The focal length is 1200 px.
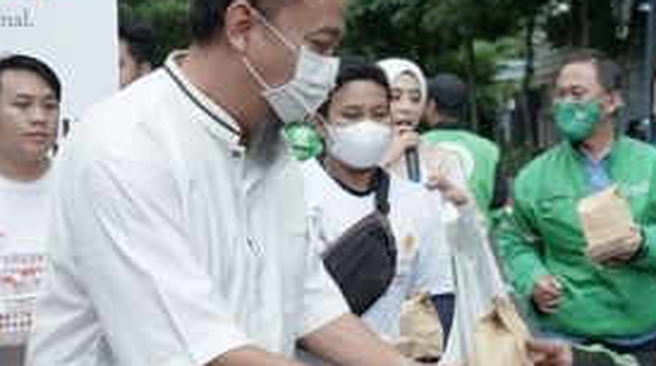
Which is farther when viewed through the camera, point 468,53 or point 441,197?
point 468,53

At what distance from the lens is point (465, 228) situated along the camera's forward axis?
4091 mm

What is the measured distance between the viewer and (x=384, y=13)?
22.4 m

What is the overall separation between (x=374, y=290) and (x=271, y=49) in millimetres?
1414

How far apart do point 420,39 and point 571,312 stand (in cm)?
2078

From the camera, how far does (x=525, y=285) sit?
424cm

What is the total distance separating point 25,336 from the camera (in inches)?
116

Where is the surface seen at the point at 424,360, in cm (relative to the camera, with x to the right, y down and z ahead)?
(28, 51, 344)

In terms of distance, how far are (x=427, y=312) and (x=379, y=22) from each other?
20.4 metres

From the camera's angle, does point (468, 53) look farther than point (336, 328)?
Yes

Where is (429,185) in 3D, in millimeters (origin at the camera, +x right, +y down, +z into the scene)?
(342, 9, 4027)

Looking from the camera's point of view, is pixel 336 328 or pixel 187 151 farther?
pixel 336 328

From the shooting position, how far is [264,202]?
7.26ft

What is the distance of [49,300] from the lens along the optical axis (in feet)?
6.80

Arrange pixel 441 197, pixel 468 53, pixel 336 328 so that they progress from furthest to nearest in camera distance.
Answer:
pixel 468 53 → pixel 441 197 → pixel 336 328

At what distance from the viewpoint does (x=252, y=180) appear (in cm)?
219

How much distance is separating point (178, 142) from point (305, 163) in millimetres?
1776

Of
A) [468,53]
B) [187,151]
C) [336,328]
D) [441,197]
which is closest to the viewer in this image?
[187,151]

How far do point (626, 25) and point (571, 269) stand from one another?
472 inches

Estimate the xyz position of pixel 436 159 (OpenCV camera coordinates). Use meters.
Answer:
(0.38, -0.08, 4.20)

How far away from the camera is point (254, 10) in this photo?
6.81 feet

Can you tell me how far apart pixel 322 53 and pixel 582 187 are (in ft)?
7.49

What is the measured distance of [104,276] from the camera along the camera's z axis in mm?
1888
